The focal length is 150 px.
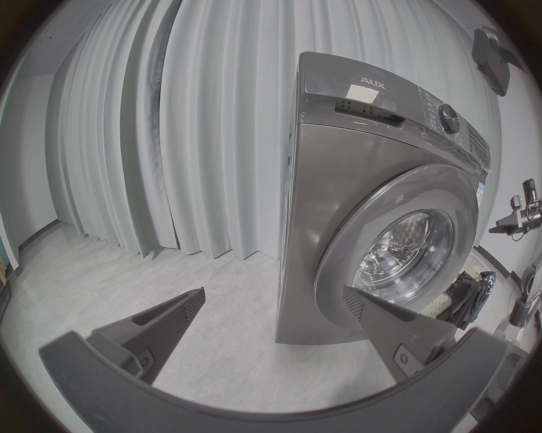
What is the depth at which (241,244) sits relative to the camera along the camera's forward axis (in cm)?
89.6

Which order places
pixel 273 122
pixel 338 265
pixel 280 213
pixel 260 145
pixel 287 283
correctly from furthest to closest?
pixel 280 213 → pixel 260 145 → pixel 273 122 → pixel 287 283 → pixel 338 265

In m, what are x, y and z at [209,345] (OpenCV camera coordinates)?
(-0.246, 0.518, 0.440)

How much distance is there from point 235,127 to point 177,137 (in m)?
0.35

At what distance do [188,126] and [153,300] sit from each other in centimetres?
93.9

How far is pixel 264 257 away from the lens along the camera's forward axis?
0.97 m

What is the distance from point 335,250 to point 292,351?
1.714 ft

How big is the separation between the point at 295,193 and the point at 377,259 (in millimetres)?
502

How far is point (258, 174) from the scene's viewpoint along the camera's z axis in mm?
778

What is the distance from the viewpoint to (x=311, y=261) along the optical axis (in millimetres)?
279

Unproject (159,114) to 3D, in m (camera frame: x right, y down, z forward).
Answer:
(-0.596, -0.545, 0.570)

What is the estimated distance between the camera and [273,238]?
884mm

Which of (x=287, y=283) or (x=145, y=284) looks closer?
(x=287, y=283)

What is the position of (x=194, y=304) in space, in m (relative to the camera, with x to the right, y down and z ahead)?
(-0.051, 0.060, 0.084)

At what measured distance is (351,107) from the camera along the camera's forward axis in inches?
6.34

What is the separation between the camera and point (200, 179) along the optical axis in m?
0.73

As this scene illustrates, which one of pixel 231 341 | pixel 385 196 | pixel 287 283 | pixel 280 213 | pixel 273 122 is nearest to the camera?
pixel 385 196

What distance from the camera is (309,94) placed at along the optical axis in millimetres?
157

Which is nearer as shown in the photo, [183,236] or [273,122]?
[273,122]

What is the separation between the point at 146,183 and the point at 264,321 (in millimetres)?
1009

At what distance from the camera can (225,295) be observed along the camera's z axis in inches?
27.11

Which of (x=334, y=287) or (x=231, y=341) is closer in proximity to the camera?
(x=334, y=287)

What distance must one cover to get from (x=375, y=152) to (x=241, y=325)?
2.417 ft
